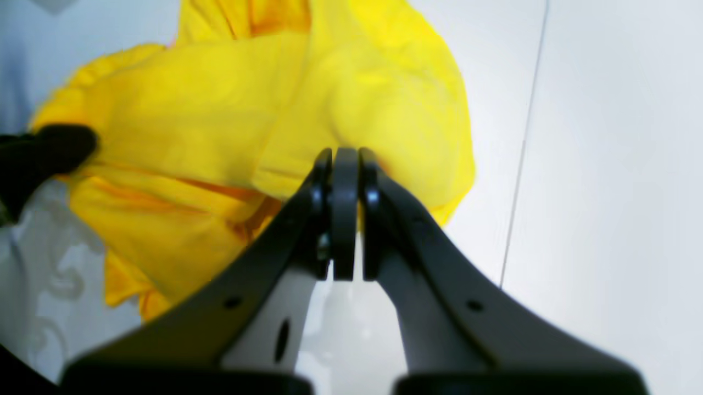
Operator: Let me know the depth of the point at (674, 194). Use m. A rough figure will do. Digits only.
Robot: 0.20
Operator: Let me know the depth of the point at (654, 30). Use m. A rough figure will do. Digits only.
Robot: 0.21
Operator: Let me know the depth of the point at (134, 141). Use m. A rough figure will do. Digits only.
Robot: 0.22
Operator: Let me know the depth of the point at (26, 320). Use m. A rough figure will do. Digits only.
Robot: 0.28
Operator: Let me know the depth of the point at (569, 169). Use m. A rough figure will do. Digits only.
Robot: 0.21
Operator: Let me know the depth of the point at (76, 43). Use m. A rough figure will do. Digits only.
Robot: 0.29
